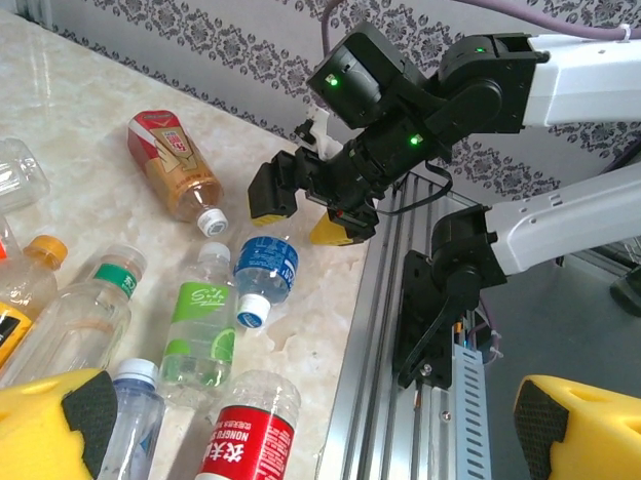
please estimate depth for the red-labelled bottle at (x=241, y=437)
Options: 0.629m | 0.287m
0.287m
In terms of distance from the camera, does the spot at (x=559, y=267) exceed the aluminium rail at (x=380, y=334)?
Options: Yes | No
Yes
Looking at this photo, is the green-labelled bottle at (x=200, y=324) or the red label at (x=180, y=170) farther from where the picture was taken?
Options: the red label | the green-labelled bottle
the red label
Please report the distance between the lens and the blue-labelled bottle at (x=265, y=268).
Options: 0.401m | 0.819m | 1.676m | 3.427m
0.401m
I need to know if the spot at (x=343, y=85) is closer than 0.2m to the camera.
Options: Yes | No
No
